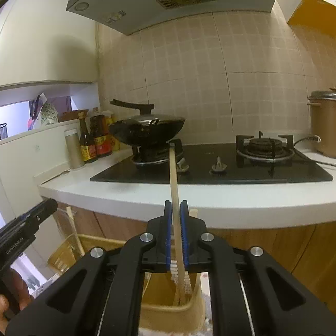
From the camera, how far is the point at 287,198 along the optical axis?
0.23 metres

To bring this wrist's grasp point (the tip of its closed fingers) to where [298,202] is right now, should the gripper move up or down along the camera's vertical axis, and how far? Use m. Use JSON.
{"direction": "down", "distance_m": 0.027}

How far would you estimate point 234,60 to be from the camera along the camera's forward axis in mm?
615

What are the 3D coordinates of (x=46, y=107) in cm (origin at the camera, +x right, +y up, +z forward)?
(-73.0, 35.6, 69.3)

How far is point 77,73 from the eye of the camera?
0.73m

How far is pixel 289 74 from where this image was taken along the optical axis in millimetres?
525

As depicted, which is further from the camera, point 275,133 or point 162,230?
point 275,133

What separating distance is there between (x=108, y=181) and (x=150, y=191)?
17.3cm

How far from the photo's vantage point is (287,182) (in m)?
0.28

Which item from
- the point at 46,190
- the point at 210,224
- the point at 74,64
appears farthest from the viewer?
the point at 74,64

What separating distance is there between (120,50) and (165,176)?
3.004ft

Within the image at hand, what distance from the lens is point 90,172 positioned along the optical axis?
601 mm

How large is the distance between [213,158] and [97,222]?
0.43 metres

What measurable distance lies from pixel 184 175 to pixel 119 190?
6.84 inches

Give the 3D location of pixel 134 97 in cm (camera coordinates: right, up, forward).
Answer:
(-20.4, 42.0, 87.7)

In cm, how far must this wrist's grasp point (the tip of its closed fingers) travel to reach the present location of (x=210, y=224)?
18.5

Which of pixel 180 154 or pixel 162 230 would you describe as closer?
pixel 162 230

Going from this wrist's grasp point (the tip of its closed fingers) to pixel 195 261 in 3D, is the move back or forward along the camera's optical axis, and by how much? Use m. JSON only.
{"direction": "back", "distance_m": 0.066}

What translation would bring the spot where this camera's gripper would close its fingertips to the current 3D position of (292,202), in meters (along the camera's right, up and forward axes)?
(0.216, -0.027, 0.088)

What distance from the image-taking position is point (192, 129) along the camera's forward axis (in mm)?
827

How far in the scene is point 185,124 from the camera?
2.724 feet

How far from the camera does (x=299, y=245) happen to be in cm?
24.8

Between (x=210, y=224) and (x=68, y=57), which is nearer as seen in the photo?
(x=210, y=224)

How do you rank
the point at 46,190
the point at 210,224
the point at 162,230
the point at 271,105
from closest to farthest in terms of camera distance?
1. the point at 162,230
2. the point at 210,224
3. the point at 46,190
4. the point at 271,105

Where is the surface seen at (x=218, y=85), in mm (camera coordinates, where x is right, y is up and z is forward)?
(250, 416, 697)

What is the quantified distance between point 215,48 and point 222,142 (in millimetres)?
512

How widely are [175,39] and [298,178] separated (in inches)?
34.44
